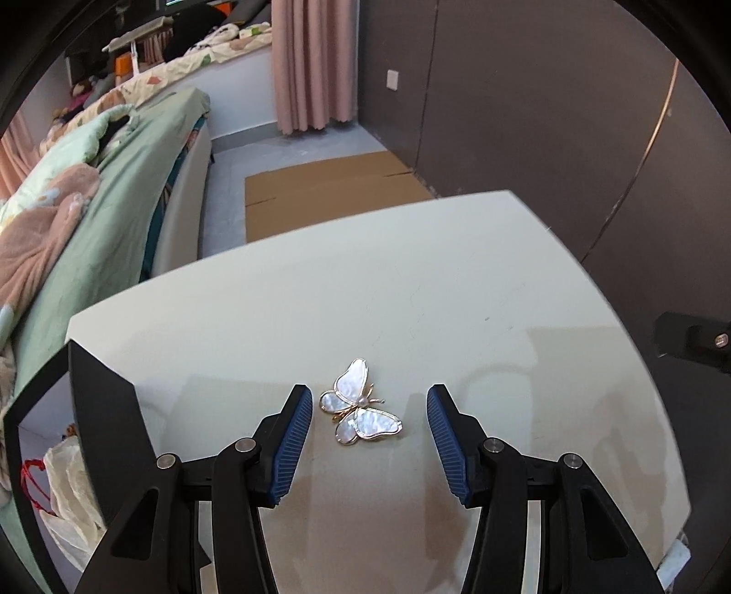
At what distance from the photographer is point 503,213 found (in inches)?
8.39

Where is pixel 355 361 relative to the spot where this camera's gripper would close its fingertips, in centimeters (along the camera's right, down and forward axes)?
(-0.6, -1.3, 1.0)

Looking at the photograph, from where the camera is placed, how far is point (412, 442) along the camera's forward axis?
122 millimetres

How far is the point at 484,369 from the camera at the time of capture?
14.1cm

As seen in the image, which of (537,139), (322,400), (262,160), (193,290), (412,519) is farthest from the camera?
(262,160)

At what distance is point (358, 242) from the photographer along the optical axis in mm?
188

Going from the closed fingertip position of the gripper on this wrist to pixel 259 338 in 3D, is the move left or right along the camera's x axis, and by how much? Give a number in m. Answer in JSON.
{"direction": "left", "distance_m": 0.060}

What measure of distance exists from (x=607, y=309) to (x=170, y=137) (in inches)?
35.74

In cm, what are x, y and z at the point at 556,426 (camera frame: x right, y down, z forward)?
(10.5, 6.0, 12.2)

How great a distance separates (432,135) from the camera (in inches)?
31.96

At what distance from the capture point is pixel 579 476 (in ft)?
0.178

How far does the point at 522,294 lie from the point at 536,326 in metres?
0.025

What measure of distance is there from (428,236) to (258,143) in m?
1.527

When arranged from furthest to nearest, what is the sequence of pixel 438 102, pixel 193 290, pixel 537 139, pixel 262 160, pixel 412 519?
pixel 262 160 → pixel 438 102 → pixel 537 139 → pixel 193 290 → pixel 412 519

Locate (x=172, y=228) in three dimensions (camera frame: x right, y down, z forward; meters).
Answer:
(-0.426, -0.194, 0.483)

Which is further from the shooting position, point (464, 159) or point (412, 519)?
point (464, 159)

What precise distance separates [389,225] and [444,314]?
0.082 meters

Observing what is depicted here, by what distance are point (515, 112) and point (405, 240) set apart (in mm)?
614

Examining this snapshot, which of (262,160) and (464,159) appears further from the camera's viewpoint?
(262,160)

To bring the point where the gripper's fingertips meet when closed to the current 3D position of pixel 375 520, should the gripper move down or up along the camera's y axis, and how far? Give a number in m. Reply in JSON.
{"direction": "down", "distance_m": 0.056}

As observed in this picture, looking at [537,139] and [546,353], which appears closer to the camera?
[546,353]

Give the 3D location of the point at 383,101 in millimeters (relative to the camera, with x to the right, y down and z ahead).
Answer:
(69, -988, 1005)

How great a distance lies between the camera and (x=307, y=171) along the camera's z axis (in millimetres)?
1041

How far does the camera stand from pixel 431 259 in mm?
182

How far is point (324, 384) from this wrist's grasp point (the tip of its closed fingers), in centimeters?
2.2

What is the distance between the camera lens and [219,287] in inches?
6.53

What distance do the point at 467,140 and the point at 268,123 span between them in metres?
1.121
